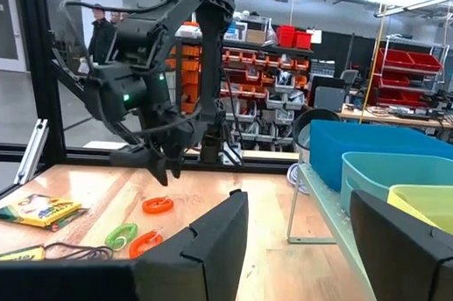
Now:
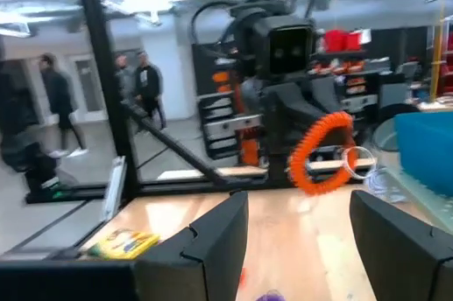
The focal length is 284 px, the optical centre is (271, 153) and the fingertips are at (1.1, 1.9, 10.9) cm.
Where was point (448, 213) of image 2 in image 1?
[330, 204]
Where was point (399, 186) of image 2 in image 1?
[304, 180]
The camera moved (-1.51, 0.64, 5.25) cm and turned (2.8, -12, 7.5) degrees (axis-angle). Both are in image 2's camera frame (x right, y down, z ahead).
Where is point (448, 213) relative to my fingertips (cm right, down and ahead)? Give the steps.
Match in image 1: (330, 204)
Lens distortion: small
With the camera's turn undone = (330, 204) rotated by (-2.8, 12, -7.5) degrees = (405, 210)
Parallax in x = 405 - 448 = -43 px
Pixels from centre = 405 - 271 = 134 px
Depth = (focal length * move right - pixels from centre * move ahead) / parallax = (284 * (-1.51) - 134 * 5.25) / (-43) = (-428.84 - 703.5) / (-43) = -1132.34 / (-43) = 26.3 cm
Right of the camera: about 16.6 cm
Down from the camera: about 5.7 cm
Offset = (right, down, depth) - fingertips = (16.6, 5.7, 26.3) - (1.1, 1.9, 10.9) = (15.5, 3.8, 15.4) cm
Between the fingers? no
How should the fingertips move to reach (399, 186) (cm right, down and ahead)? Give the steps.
Match in image 1: (304, 180)
Lens distortion: small
With the camera's turn undone = (304, 180) rotated by (-2.8, 12, -7.5) degrees = (371, 187)
Parallax in x = 371 - 399 = -28 px
Pixels from centre = 371 - 271 = 100 px
Depth = (focal length * move right - pixels from centre * move ahead) / parallax = (284 * (-1.51) - 100 * 5.25) / (-28) = (-428.84 - 525) / (-28) = -953.84 / (-28) = 34.1 cm
Right of the camera = (x - centre x) * depth / focal length = (399 - 271) * 34.1 / 284 = 15.4 cm
Down from the camera = (y - centre y) * depth / focal length = (186 - 153) * 34.1 / 284 = 4.0 cm
Offset = (right, down, depth) - fingertips = (15.4, 4.0, 34.1) - (1.1, 1.9, 10.9) = (14.3, 2.1, 23.2) cm
Between the fingers? no
